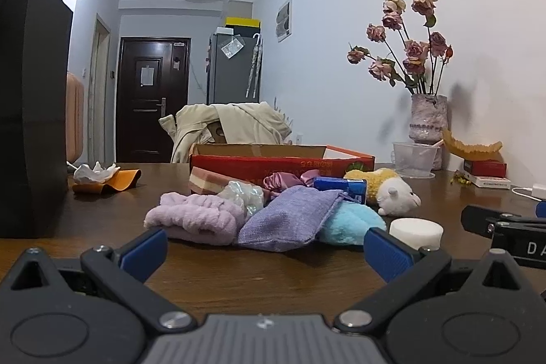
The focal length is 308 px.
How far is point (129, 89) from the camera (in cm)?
460.3
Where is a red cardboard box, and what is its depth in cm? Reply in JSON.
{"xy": [281, 162], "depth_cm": 51.0}
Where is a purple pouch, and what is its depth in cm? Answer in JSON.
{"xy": [289, 220], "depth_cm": 29.4}
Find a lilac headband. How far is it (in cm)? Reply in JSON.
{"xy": [196, 215], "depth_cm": 30.0}
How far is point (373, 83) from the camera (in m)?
1.36
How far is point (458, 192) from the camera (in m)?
0.58
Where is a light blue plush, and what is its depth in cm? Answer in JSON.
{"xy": [351, 224], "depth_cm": 31.4}
